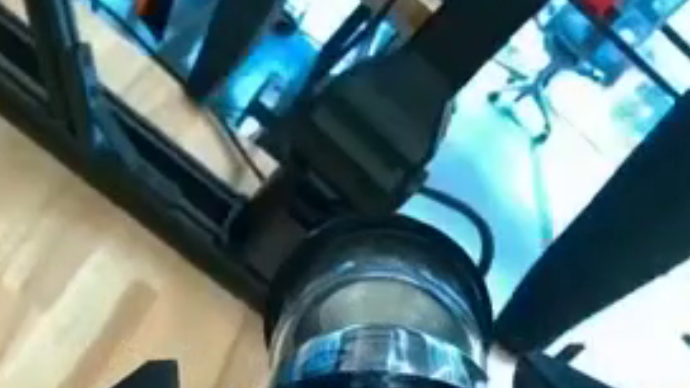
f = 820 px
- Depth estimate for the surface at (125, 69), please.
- 23.8 in
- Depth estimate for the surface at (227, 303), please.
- 20.1 in
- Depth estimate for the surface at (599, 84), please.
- 158.1 in
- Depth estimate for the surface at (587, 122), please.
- 161.1 in
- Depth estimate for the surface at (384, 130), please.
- 17.8 in
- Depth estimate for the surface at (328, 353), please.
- 3.6 in
